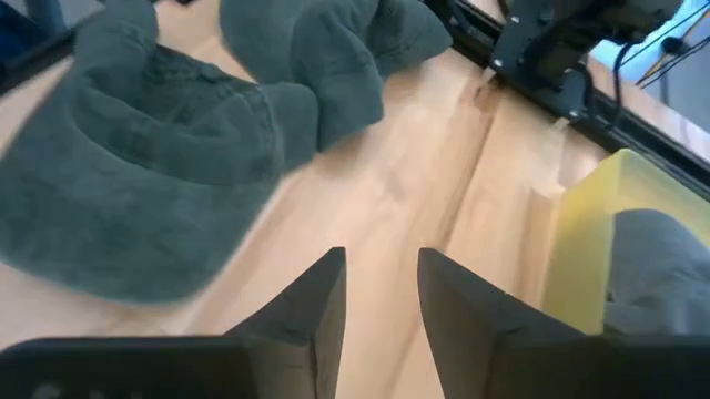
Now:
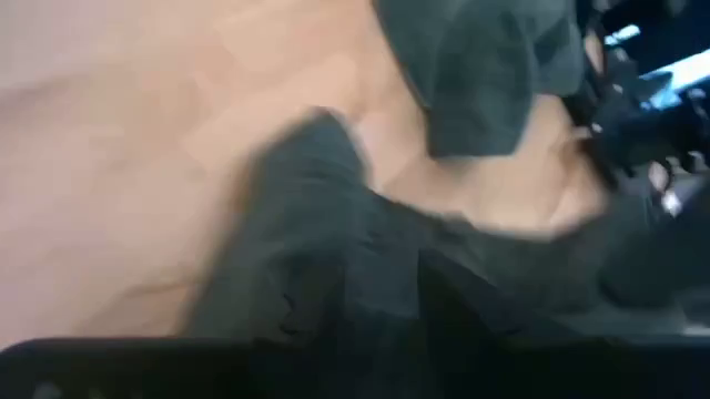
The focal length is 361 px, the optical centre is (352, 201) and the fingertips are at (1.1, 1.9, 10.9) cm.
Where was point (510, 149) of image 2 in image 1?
[379, 116]
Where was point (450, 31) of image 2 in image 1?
[290, 44]
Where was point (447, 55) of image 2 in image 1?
[295, 64]
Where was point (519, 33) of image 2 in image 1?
[333, 24]
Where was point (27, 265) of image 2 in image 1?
out of view
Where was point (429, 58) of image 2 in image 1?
[284, 71]
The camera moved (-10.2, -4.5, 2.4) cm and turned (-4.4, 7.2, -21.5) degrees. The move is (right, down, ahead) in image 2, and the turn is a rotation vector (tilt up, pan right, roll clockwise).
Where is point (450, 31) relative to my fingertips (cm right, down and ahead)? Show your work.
In image 1: (290, 44)
Lens distortion: small
Without the rotation = (290, 44) rotated by (4.4, -7.2, 21.5) degrees = (312, -15)
Disparity in x = 312 − 450 = -138 px
Pixels from centre = 312 − 352 = -40 px
Depth = (focal length × move right − pixels from centre × move ahead) / disparity = (361 × (-10.2) − (-40) × 2.4) / (-138) = (-3682.2 − (-96)) / (-138) = -3586.2 / (-138) = 26.0 cm
Right of the camera = (x − centre x) × depth / focal length = (450 − 352) × 26.0 / 361 = 7.1 cm
Down from the camera = (y − centre y) × depth / focal length = (31 − 201) × 26.0 / 361 = -12.2 cm
Offset = (right, down, depth) − fingertips = (7.1, -12.2, 26.0) − (1.1, 1.9, 10.9) = (6.0, -14.1, 15.1) cm
Would the fingertips close on that exact spot? no
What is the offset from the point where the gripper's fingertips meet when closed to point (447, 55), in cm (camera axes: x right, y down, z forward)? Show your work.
In image 1: (295, 64)
Lens distortion: small
Without the rotation = (295, 64) rotated by (4.4, -7.2, 21.5) degrees = (309, 8)
Disparity in x = 309 − 447 = -138 px
Pixels from centre = 309 − 352 = -43 px
Depth = (focal length × move right − pixels from centre × move ahead) / disparity = (361 × (-10.2) − (-43) × 2.4) / (-138) = (-3682.2 − (-103.2)) / (-138) = -3579 / (-138) = 25.9 cm
Right of the camera = (x − centre x) × depth / focal length = (447 − 352) × 25.9 / 361 = 6.8 cm
Down from the camera = (y − centre y) × depth / focal length = (55 − 201) × 25.9 / 361 = -10.5 cm
Offset = (right, down, depth) − fingertips = (6.8, -10.5, 25.9) − (1.1, 1.9, 10.9) = (5.7, -12.4, 15.0) cm
Would the fingertips close on that exact spot? no
